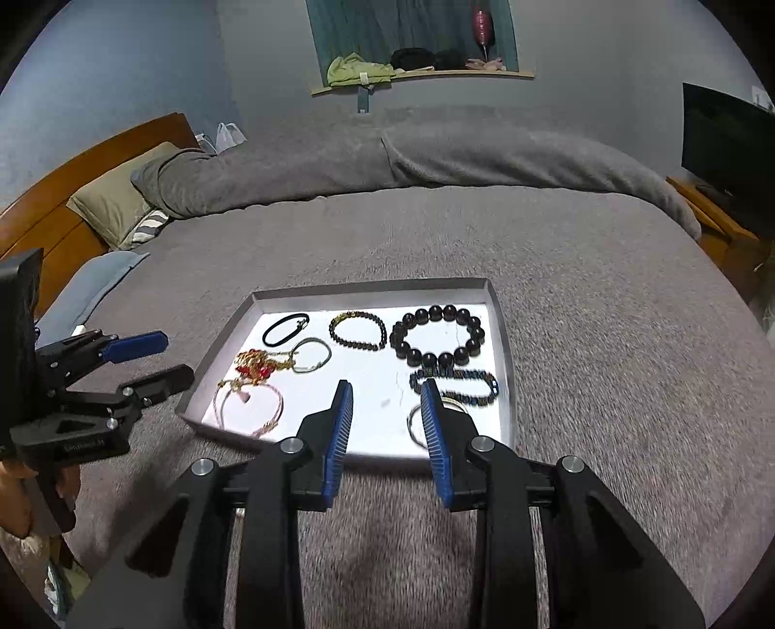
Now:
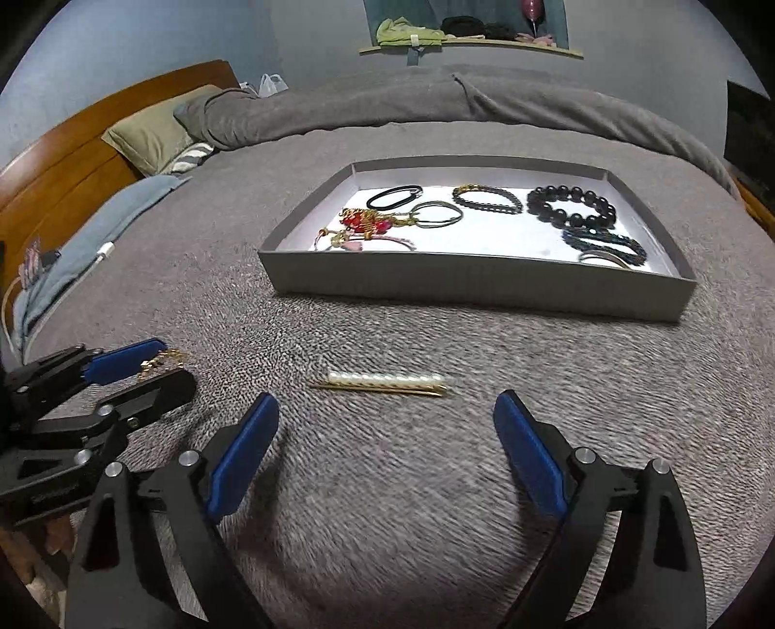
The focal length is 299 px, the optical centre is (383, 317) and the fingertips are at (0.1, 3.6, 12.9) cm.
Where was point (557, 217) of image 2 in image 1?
[411, 357]
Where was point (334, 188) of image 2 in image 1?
[238, 322]
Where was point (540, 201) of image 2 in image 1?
[401, 335]
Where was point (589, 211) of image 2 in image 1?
[454, 338]
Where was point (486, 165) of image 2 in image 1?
[364, 290]
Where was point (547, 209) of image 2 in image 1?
[403, 347]
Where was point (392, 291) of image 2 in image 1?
[259, 448]
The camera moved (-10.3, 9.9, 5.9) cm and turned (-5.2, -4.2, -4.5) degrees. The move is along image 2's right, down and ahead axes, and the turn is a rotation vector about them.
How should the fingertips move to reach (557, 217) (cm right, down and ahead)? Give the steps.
Match in image 1: (411, 357)
Lens distortion: too large to triangulate
Depth ≈ 21.1 cm
Right of the camera ≈ 14.7 cm
Down from the camera ≈ -8.4 cm
Offset = (right, down, depth) − fingertips = (14.7, -8.4, 21.1) − (0.1, 3.6, 12.9) = (14.6, -12.0, 8.2) cm
Between the fingers? no
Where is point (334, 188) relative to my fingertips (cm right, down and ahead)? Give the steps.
Match in image 1: (238, 322)
Lens distortion: too large to triangulate
Depth ≈ 28.1 cm
Right of the camera ≈ -4.9 cm
Down from the camera ≈ -13.0 cm
Offset = (right, down, depth) − fingertips = (-4.9, -13.0, 28.1) − (0.1, 3.6, 12.9) = (-5.0, -16.6, 15.2) cm
Between the fingers? no
